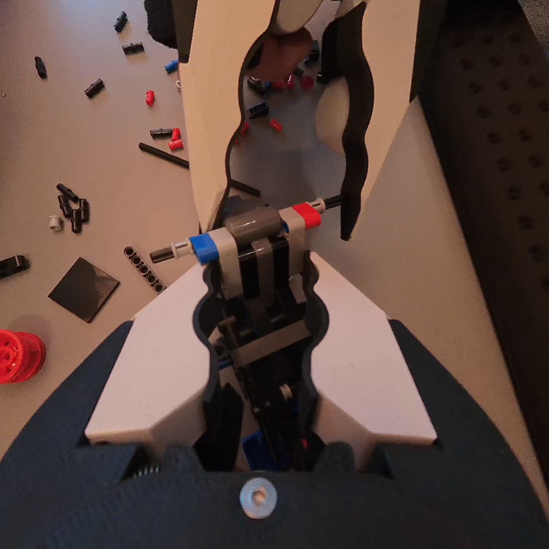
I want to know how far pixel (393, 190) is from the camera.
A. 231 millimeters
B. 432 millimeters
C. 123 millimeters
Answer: A.
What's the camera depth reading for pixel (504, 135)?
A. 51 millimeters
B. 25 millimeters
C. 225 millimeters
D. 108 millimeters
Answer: C.
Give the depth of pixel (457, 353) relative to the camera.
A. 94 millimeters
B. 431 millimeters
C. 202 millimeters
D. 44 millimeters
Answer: C.
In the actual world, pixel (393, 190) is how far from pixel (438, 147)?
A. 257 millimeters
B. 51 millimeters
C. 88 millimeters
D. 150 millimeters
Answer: B.
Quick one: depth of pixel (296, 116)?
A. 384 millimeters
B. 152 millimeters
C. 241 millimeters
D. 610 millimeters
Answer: C.
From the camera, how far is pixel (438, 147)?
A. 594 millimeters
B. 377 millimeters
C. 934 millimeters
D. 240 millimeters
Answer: D.
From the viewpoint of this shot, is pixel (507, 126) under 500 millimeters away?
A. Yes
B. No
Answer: A.
